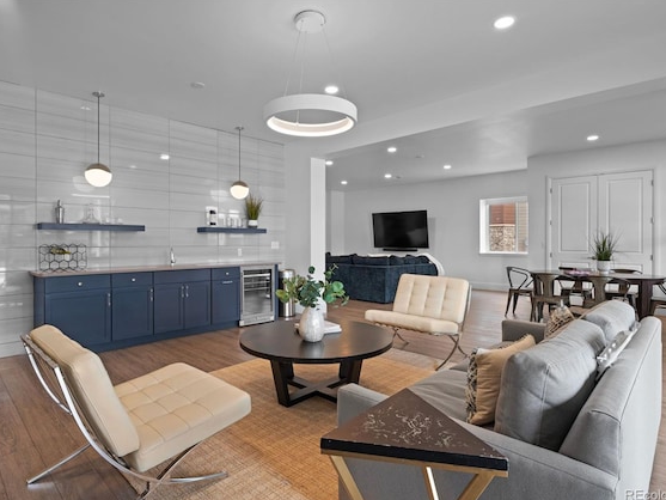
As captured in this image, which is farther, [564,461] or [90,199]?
[90,199]

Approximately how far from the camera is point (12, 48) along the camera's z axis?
3.33 metres

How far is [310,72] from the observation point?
12.8 feet

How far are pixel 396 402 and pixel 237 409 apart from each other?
3.47 feet

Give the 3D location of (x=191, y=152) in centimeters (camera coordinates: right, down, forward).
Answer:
(-198, -136, 559)

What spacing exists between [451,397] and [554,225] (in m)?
6.77

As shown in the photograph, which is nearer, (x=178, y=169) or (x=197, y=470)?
(x=197, y=470)

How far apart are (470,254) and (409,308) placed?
663cm

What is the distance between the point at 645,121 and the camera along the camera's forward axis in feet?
18.3

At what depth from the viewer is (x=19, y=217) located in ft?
13.6

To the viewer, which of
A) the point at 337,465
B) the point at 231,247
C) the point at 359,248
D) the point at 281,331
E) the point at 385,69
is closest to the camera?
the point at 337,465

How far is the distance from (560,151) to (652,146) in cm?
128

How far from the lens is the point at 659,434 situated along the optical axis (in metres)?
2.58

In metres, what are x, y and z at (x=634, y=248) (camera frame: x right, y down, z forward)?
(4.98, -0.03, 6.87)

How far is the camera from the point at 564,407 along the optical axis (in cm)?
130

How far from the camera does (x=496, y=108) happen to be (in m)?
4.27

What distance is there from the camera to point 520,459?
115 cm

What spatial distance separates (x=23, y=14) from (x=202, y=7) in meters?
1.33

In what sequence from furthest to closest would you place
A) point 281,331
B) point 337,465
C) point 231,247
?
point 231,247 > point 281,331 > point 337,465

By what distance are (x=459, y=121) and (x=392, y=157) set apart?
315cm

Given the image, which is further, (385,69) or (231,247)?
(231,247)

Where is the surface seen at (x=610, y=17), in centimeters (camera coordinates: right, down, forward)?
(202, -170, 302)

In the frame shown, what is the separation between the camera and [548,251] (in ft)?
25.4
